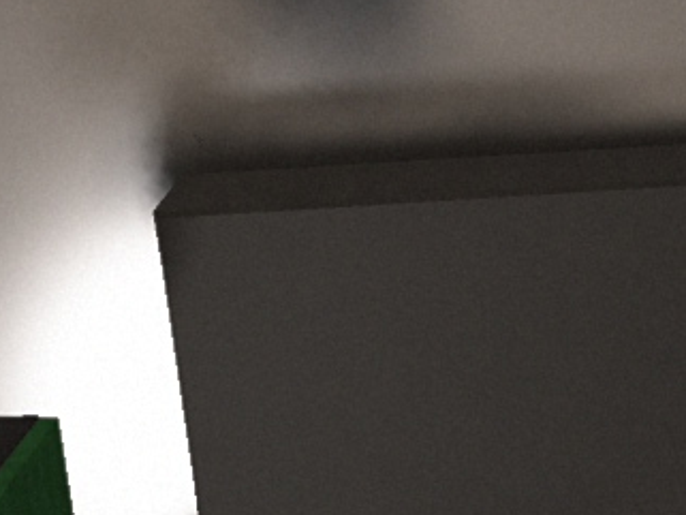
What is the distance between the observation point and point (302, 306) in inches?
3.92

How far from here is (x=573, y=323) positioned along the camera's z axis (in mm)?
101

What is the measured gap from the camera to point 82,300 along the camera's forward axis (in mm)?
121

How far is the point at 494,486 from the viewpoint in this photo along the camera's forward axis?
0.361 ft

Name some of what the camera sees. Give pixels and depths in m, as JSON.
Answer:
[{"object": "box", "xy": [554, 355], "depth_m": 0.102}]

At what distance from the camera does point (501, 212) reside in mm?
95

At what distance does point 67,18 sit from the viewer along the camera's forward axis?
0.347 ft

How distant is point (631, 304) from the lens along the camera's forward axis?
10.0 centimetres
